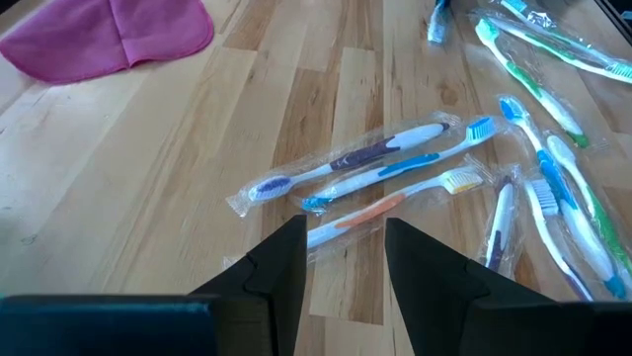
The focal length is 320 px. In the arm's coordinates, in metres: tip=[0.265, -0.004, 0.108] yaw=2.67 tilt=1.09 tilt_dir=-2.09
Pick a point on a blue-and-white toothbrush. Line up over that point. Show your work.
Blue-and-white toothbrush: at (595, 255)
Going straight down, the gripper lands at: (321, 328)
Error right in the image ≈ 0.183 m
Error up in the image ≈ 0.045 m
Image right, in the arm's axes = (cos(yaw), sin(yaw)) = (cos(2.67), sin(2.67)) = (-0.891, 0.454)
Image up, in the arm's axes = (-sin(yaw), cos(yaw)) = (-0.454, -0.891)
Move = error right * image right + error up * image up = 0.183 * (-0.891, 0.454) + 0.045 * (-0.454, -0.891) = (-0.183, 0.043) m
Target = tip + move = (0.265, -0.004) + (-0.183, 0.043) = (0.082, 0.039) m
Length of the move = sqrt((-0.183)^2 + 0.043^2) = 0.188 m
Lined up before the move (within 0.02 m)? 0.188 >= 0.02, so no
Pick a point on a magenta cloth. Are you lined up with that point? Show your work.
Magenta cloth: at (84, 39)
Going straight down, the gripper lands at: (321, 328)
Error right in the image ≈ -0.234 m
Error up in the image ≈ 0.250 m
Image right, in the arm's axes = (cos(yaw), sin(yaw)) = (cos(2.67), sin(2.67)) = (-0.891, 0.454)
Image up, in the arm's axes = (-sin(yaw), cos(yaw)) = (-0.454, -0.891)
Move = error right * image right + error up * image up = -0.234 * (-0.891, 0.454) + 0.250 * (-0.454, -0.891) = (0.095, -0.329) m
Target = tip + move = (0.265, -0.004) + (0.095, -0.329) = (0.360, -0.333) m
Length of the move = sqrt(0.095^2 + (-0.329)^2) = 0.342 m
Lined up (within 0.02 m)? 0.342 >= 0.02, so no
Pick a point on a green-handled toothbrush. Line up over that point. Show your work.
Green-handled toothbrush: at (488, 33)
Going straight down, the gripper lands at: (321, 328)
Error right in the image ≈ 0.196 m
Error up in the image ≈ 0.321 m
Image right, in the arm's axes = (cos(yaw), sin(yaw)) = (cos(2.67), sin(2.67)) = (-0.891, 0.454)
Image up, in the arm's axes = (-sin(yaw), cos(yaw)) = (-0.454, -0.891)
Move = error right * image right + error up * image up = 0.196 * (-0.891, 0.454) + 0.321 * (-0.454, -0.891) = (-0.320, -0.197) m
Target = tip + move = (0.265, -0.004) + (-0.320, -0.197) = (-0.055, -0.201) m
Length of the move = sqrt((-0.320)^2 + (-0.197)^2) = 0.376 m
Lined up before the move (within 0.02 m)? 0.376 >= 0.02, so no
